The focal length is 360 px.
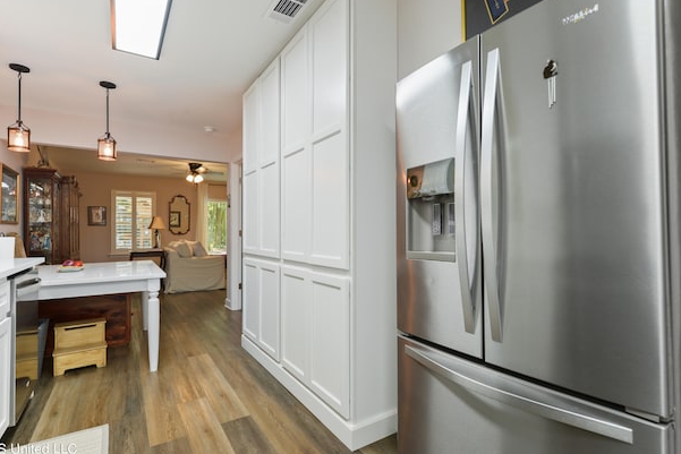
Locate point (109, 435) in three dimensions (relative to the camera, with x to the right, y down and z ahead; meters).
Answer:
(-1.29, 1.16, 1.97)

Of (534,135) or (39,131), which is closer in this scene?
(534,135)

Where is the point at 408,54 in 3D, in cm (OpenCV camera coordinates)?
(39, -98, 203)

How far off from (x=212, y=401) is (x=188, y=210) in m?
8.57

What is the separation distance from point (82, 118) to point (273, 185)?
123 inches

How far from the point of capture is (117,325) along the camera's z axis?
3.46 metres

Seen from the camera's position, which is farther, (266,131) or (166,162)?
(166,162)

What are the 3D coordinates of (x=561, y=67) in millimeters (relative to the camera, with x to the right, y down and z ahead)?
(611, -442, 988)

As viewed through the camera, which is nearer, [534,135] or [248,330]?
[534,135]

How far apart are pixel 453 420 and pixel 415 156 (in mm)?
1028

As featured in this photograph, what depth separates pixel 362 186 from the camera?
76.2 inches

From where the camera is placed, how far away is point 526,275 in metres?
1.06

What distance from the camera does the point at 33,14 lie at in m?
2.32

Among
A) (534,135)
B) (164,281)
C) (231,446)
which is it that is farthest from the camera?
(164,281)

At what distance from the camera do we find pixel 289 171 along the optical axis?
8.47ft

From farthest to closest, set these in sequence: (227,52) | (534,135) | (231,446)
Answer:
(227,52) > (231,446) > (534,135)

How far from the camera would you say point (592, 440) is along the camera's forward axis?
0.92m

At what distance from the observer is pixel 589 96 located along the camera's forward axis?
3.05 feet

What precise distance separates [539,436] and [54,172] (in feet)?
21.6

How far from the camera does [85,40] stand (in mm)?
2627

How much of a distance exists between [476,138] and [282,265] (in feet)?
5.94

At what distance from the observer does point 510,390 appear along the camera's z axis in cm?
110

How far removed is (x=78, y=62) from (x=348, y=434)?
3.52 m
